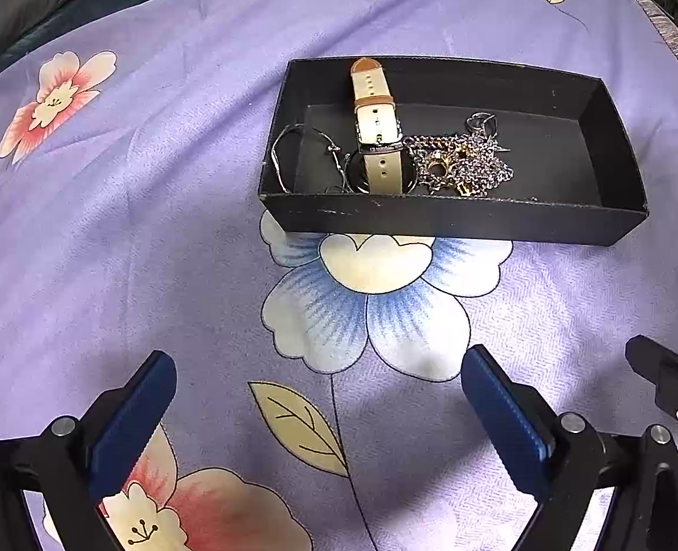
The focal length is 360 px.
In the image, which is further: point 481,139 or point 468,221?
point 481,139

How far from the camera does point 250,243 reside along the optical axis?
195 millimetres

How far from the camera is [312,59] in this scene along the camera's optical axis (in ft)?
0.582

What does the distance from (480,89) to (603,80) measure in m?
0.138

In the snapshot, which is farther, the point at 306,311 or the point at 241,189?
the point at 241,189

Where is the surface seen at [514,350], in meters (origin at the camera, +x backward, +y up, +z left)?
(-0.160, -0.038, -0.087)

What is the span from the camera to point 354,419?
0.160 m

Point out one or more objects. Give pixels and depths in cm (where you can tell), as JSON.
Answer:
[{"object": "purple cloth", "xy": [114, 205], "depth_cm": 18.3}, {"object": "thin wire bangle", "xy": [287, 148]}, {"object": "black open tray", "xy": [435, 221], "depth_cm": 16.6}, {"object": "beige-strap watch", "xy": [375, 117], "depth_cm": 14.3}]

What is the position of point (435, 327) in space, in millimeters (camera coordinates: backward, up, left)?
(-169, -26, -47)

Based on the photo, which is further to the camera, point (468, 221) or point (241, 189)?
point (241, 189)

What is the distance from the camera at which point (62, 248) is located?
0.178 meters

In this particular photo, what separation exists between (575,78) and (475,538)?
256 millimetres

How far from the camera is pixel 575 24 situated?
22.3 cm

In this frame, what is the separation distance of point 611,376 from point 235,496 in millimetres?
203

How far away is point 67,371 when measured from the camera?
17.2 centimetres

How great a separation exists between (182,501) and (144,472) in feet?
0.088

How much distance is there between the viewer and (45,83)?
0.862 ft

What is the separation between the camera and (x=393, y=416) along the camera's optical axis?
15.8cm
